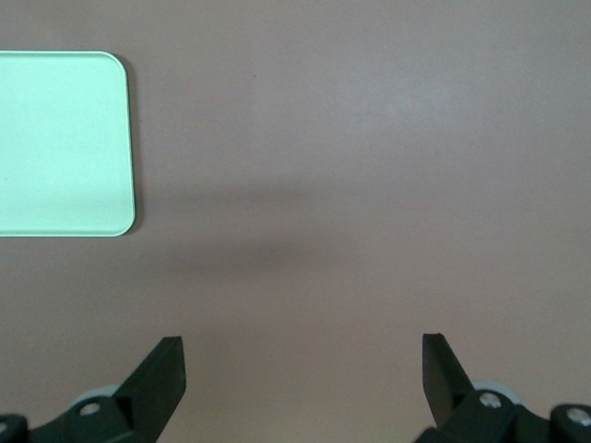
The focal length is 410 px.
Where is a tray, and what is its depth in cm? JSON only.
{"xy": [61, 117], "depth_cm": 58.0}
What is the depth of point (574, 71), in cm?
57.2
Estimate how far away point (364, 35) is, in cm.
56.6
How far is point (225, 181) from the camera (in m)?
0.597
